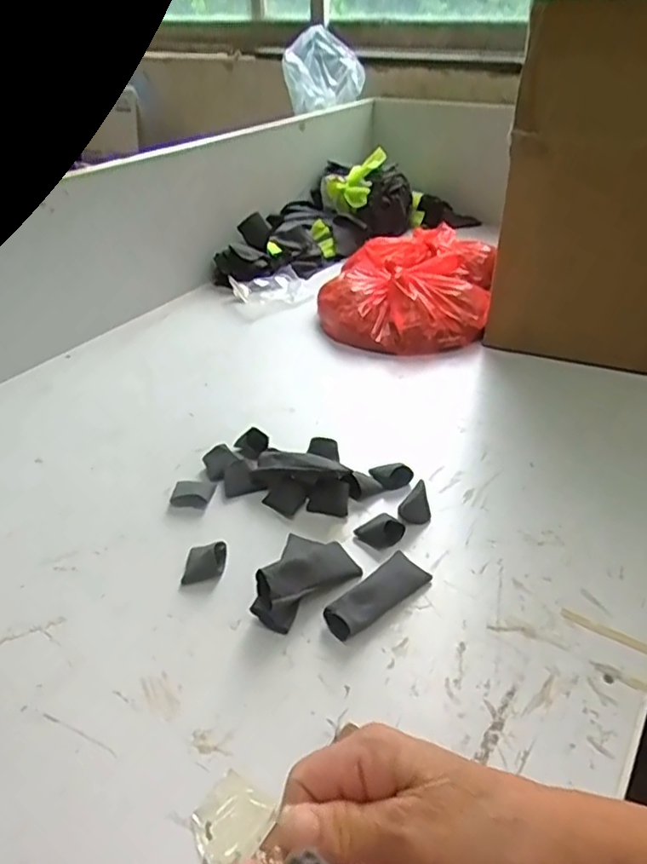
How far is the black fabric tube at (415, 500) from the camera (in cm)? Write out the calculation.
Edge pixels: (420, 479), (420, 525)
Physical span ≈ 4.7 cm
Span in the image = 525 − 479 = 46 px
Focal length ≈ 620 px
Distance from the camera = focal length × physical span / span in the image = 620 × 4.7 / 46 = 63.3 cm
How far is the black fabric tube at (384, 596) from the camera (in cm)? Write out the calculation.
Edge pixels: (331, 633), (417, 565)
Physical span ≈ 9.7 cm
Span in the image = √((417 − 331)² + (633 − 565)²) = 110 px
Distance from the camera = focal length × physical span / span in the image = 620 × 9.7 / 110 = 54.7 cm
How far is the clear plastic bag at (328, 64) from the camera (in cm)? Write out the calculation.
Edge pixels: (309, 26), (333, 107)
Physical span ≈ 17.9 cm
Span in the image = √((333 − 309)² + (107 − 26)²) = 84 px
Distance from the camera = focal length × physical span / span in the image = 620 × 17.9 / 84 = 132.1 cm
